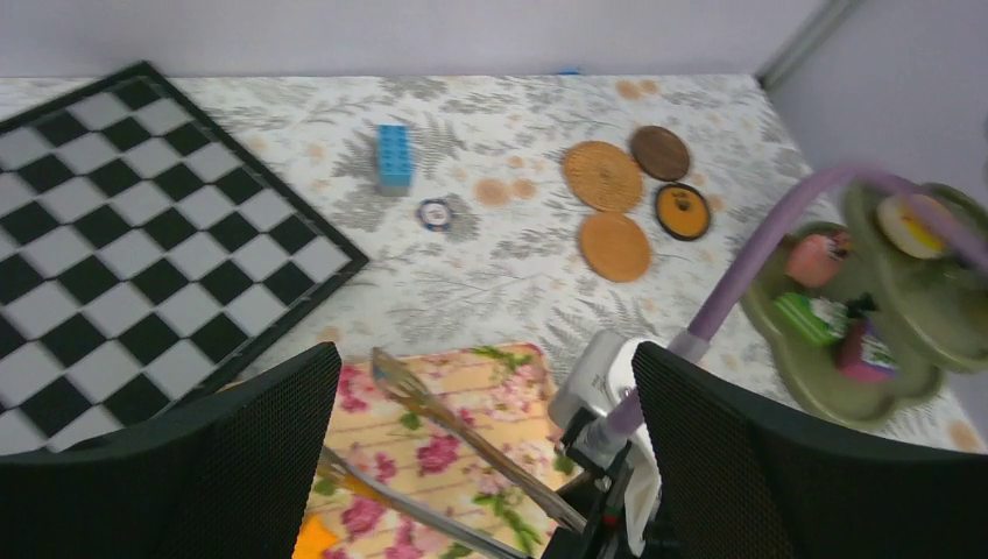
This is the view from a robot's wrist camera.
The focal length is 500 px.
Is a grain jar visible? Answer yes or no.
no

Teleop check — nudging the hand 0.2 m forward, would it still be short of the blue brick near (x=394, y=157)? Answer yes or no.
yes

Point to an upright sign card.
I don't see an upright sign card.

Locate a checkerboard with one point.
(x=127, y=233)

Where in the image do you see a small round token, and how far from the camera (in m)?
(x=435, y=212), 0.533 m

